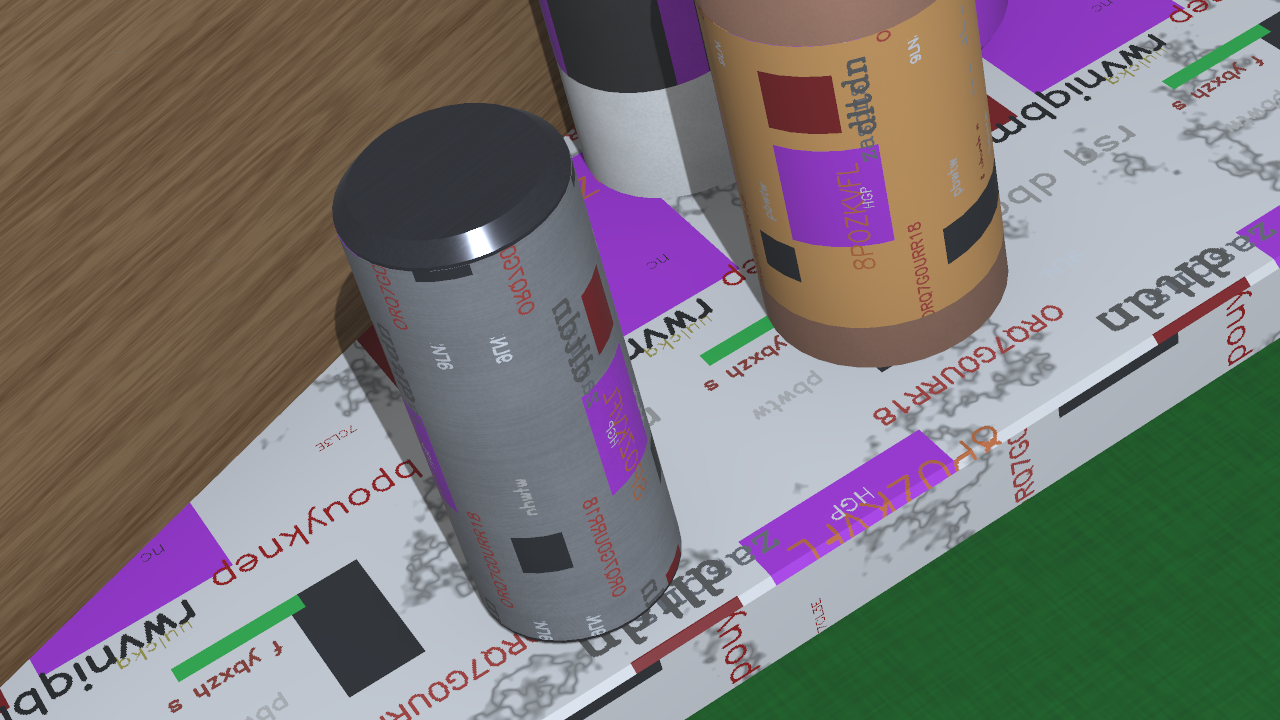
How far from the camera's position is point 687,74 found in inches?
25.66

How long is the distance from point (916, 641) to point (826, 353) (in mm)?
752

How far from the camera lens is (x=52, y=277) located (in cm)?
56.7

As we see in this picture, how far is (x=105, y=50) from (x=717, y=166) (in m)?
0.19

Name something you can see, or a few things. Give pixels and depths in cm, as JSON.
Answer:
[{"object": "can", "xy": [512, 366], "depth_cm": 49.8}]

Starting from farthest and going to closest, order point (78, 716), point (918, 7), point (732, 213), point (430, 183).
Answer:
point (732, 213)
point (78, 716)
point (918, 7)
point (430, 183)

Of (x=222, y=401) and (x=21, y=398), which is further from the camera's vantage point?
(x=222, y=401)

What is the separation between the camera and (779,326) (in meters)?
0.63

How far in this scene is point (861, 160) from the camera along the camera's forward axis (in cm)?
56.4

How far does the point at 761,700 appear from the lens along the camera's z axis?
133.4 cm

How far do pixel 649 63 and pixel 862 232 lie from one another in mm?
99

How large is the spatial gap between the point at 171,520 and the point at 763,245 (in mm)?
178

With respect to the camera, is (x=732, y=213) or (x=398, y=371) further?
(x=732, y=213)

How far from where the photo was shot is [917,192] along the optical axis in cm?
57.5

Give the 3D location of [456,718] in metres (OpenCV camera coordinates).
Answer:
(-0.045, 0.087, 0.559)

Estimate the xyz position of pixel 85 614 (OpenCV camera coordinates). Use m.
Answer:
(-0.147, 0.067, 0.609)

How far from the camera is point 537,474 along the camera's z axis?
20.53 inches

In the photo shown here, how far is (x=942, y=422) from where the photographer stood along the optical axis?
59.5 cm
